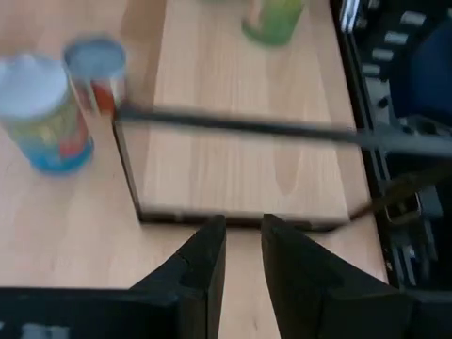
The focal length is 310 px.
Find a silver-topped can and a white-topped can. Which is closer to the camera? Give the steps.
Silver-topped can: pixel (94, 55), depth ≈ 32.4 cm
White-topped can: pixel (25, 95), depth ≈ 24.1 cm
Compare the depths: 24.1 < 32.4
Closer: white-topped can
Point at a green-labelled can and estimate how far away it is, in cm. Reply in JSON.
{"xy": [270, 19], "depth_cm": 34.9}
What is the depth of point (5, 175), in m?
0.305
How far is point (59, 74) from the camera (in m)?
0.253
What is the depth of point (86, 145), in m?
0.311
